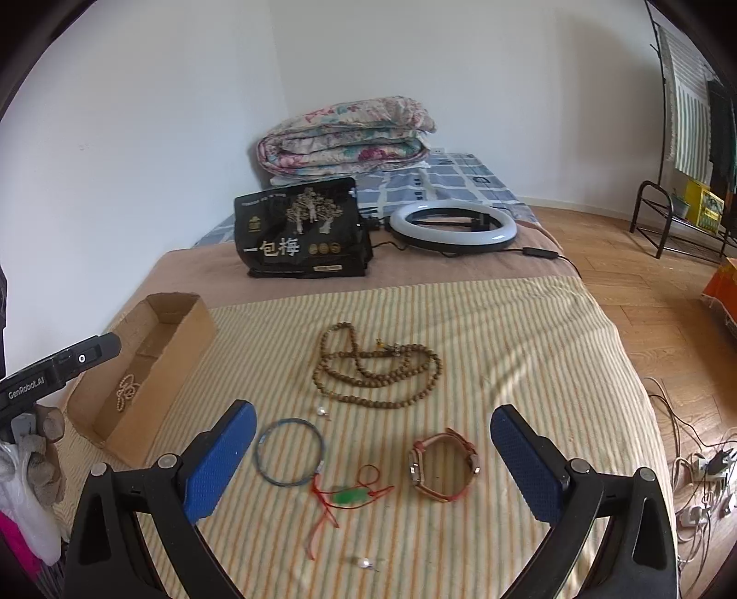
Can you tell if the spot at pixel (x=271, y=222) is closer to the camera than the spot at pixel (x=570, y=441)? No.
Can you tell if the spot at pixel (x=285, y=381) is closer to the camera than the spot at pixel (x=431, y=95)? Yes.
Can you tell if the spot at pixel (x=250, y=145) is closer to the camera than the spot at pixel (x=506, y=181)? Yes.
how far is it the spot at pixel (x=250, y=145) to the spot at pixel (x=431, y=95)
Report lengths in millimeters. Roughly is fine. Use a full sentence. The real-world distance between the spot at pixel (x=250, y=145) and the spot at pixel (x=431, y=95) is approximately 962 mm.
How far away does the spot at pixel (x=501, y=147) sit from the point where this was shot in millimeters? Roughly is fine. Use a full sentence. Seen from the camera, the spot at pixel (x=501, y=147) lies at a depth of 1258 mm.
